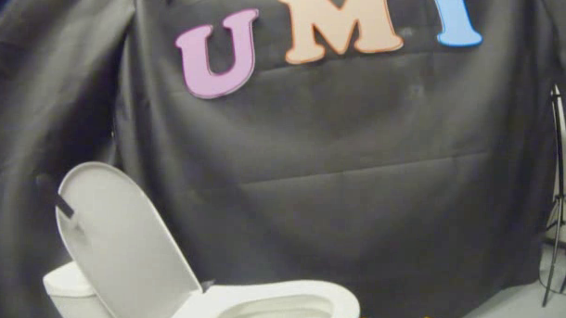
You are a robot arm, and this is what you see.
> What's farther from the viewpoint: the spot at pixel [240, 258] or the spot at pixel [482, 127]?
That's the spot at pixel [240, 258].
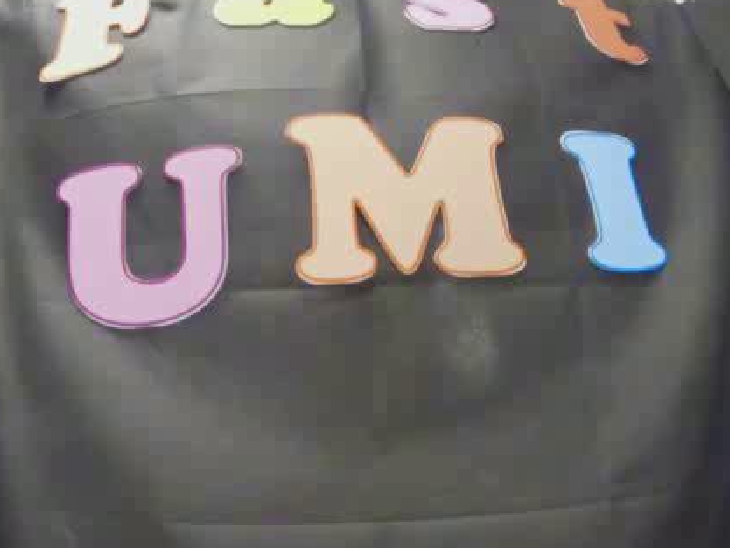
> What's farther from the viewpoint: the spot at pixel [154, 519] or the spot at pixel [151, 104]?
That's the spot at pixel [151, 104].
